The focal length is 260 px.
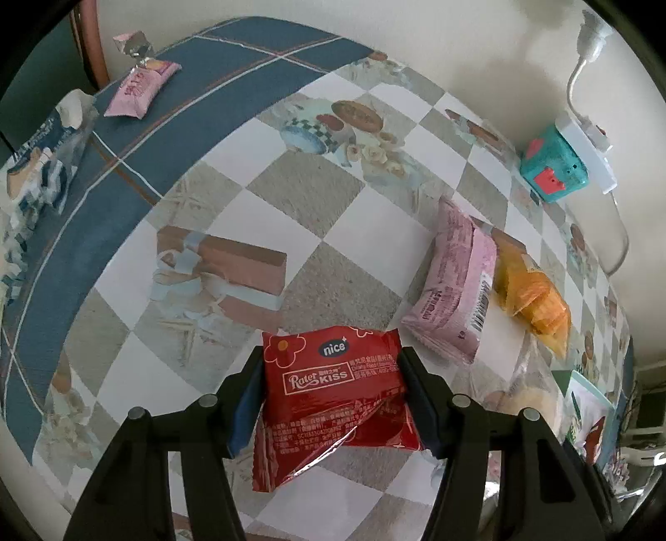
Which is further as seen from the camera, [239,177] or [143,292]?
[239,177]

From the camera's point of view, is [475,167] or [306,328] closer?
[306,328]

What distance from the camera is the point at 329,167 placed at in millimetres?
179

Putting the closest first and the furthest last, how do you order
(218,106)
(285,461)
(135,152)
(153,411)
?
(285,461) < (153,411) < (135,152) < (218,106)

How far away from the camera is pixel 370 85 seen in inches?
8.76

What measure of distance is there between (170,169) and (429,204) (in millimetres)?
208

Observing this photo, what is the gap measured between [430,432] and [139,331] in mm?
161

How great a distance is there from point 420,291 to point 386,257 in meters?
0.03

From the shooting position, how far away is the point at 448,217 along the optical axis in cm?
16.2

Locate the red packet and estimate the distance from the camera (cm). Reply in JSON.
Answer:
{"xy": [337, 395], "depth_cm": 9.1}

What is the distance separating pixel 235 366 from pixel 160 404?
0.06 metres

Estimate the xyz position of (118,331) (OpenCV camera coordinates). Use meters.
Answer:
(-0.136, 0.028, 0.119)

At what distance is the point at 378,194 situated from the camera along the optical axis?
18.3 cm

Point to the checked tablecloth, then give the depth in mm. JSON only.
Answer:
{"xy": [346, 233], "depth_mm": 168}

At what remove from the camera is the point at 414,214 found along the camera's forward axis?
18.6 centimetres

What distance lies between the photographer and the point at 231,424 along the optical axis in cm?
6.5

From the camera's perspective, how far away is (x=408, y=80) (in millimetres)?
244

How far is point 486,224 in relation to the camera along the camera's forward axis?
20.4 cm

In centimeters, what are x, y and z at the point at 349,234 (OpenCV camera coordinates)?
(1.1, -3.5, 16.9)
